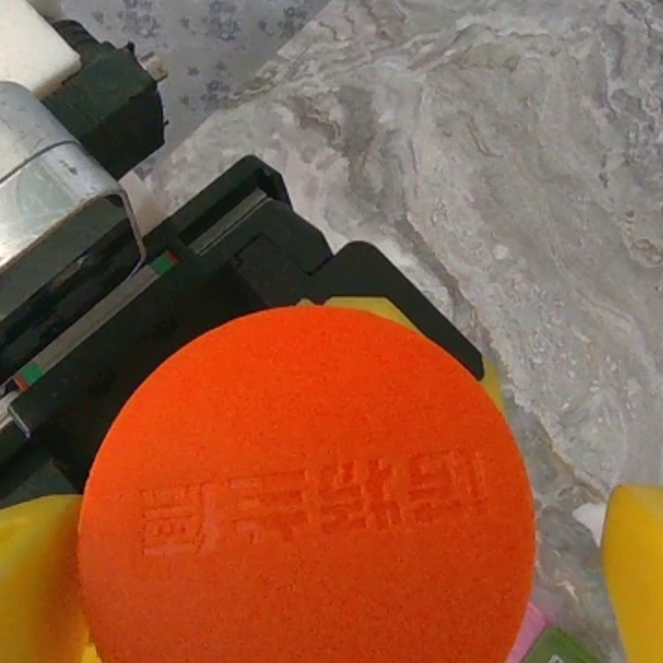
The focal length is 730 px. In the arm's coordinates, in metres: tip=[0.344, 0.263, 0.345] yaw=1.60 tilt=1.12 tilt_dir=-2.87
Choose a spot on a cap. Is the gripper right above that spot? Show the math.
Cap: at (306, 500)
Spot straight below the gripper: (351, 524)
Offset right in the picture ~ 0.005 m (as if seen from straight overhead; perspective puts the point's pixel left of the landing spot)
Offset up in the picture ~ -0.002 m
Picture right, in the arm's axes = (cos(yaw), sin(yaw)) = (cos(1.60), sin(1.60)) = (-0.029, 1.000)
Picture up, in the arm's axes = (-sin(yaw), cos(yaw)) = (-1.000, -0.029)
Move = offset right * picture right + offset up * picture up = 0.005 * (-0.029, 1.000) + (-0.002) * (-1.000, -0.029) = (0.002, 0.005) m
Target = tip + move = (0.344, 0.263) + (0.002, 0.005) = (0.346, 0.268) m
Distance to move = sqrt(0.002**2 + 0.005**2) = 0.005 m
Lined up (within 0.02 m)? 0.005 < 0.02, so yes
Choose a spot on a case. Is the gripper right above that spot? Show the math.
Case: at (549, 652)
Spot straight below the gripper: (351, 524)
Offset right in the picture ~ -0.051 m (as if seen from straight overhead; perspective puts the point's pixel right of the landing spot)
Offset up in the picture ~ 0.014 m (as if seen from straight overhead; perspective puts the point's pixel below the landing spot)
Picture right, in the arm's axes = (cos(yaw), sin(yaw)) = (cos(1.60), sin(1.60)) = (-0.029, 1.000)
Picture up, in the arm's axes = (-sin(yaw), cos(yaw)) = (-1.000, -0.029)
Move = offset right * picture right + offset up * picture up = -0.051 * (-0.029, 1.000) + 0.014 * (-1.000, -0.029) = (-0.013, -0.051) m
Target = tip + move = (0.344, 0.263) + (-0.013, -0.051) = (0.331, 0.212) m
Distance to move = sqrt((-0.013)**2 + (-0.051)**2) = 0.053 m
Lined up (within 0.02 m)? 0.053 >= 0.02, so no
